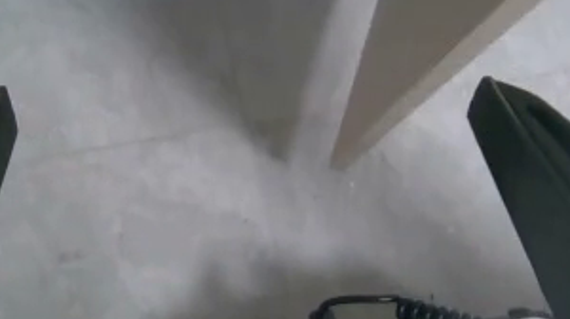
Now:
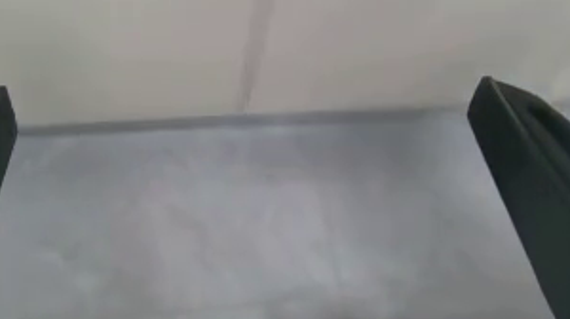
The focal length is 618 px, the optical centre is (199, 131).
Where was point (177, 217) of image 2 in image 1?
[80, 64]
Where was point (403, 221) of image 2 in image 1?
[310, 50]
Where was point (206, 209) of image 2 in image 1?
[109, 54]
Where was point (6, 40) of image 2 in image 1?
out of view
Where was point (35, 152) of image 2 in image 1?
out of view
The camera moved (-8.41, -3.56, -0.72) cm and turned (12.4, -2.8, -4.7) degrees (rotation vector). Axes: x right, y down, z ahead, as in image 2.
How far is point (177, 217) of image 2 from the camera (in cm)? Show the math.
Same point in image 1: (80, 64)
Lens distortion: small
Without the rotation = (80, 64) rotated by (-12.4, 2.8, 4.7) degrees = (112, 190)
Disparity in x = 112 - 177 = -65 px
Pixels from centre = 112 - 199 = -87 px
Depth = (focal length * move right - pixels from centre * move ahead) / disparity = (618 * (-8.41) - (-87) * (-0.72)) / (-65) = (-5197.38 - 62.64) / (-65) = -5260.02 / (-65) = 80.9 cm
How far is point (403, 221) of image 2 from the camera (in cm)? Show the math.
Same point in image 1: (310, 50)
Lens distortion: small
Without the rotation = (310, 50) rotated by (-12.4, 2.8, 4.7) degrees = (342, 195)
Disparity in x = 342 - 403 = -61 px
Pixels from centre = 342 - 199 = 143 px
Depth = (focal length * move right - pixels from centre * move ahead) / disparity = (618 * (-8.41) - 143 * (-0.72)) / (-61) = (-5197.38 - (-102.96)) / (-61) = -5094.42 / (-61) = 83.5 cm
